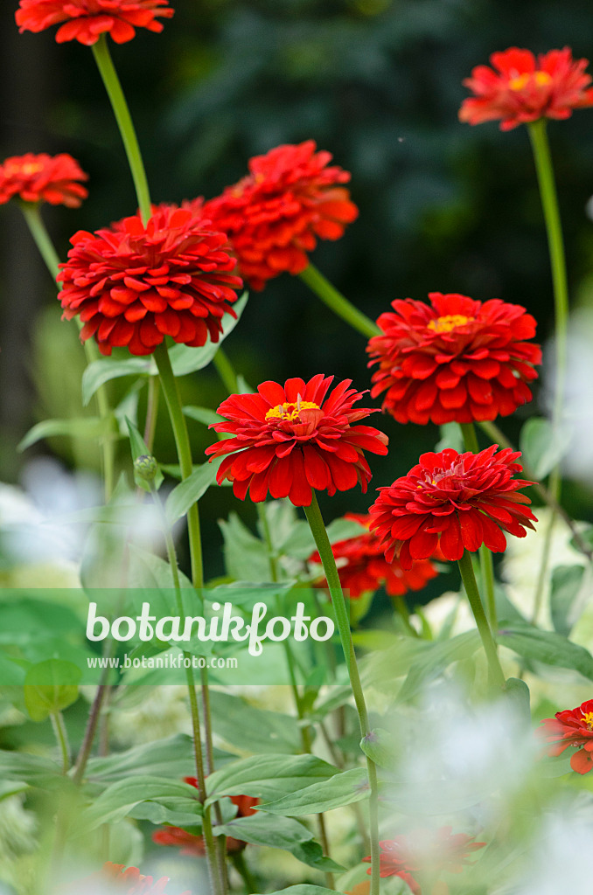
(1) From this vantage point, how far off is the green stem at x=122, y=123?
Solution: 70.0 cm.
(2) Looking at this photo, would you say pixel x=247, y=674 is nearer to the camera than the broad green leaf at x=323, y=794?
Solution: Nope.
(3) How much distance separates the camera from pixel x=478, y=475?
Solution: 55.8 cm.
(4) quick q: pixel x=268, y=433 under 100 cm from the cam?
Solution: Yep.
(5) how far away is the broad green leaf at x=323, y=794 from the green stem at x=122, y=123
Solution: 34.5 cm.
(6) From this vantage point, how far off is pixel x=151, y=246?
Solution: 61.6 cm.
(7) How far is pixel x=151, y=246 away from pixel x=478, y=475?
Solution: 18.0 cm.
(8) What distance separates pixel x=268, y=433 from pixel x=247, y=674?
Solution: 28.7 cm.
